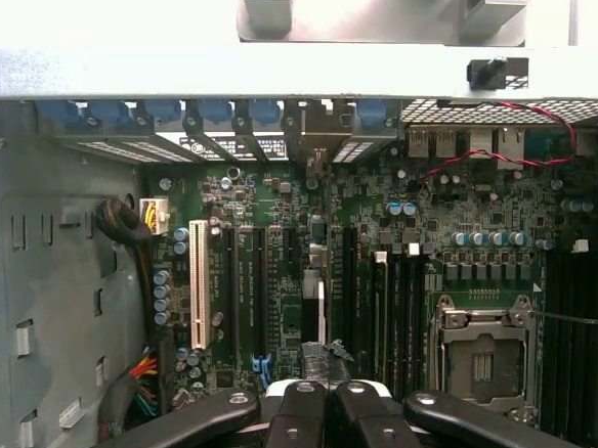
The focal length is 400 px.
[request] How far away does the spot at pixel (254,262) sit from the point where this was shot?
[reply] Roughly 0.278 m
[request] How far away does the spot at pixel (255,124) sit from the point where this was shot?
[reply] Roughly 0.168 m
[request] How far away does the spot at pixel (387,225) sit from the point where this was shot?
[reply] Roughly 0.277 m
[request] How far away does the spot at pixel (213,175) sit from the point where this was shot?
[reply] Roughly 0.277 m
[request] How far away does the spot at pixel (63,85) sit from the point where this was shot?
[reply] Roughly 0.126 m
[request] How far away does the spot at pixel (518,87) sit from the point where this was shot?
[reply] Roughly 0.127 m
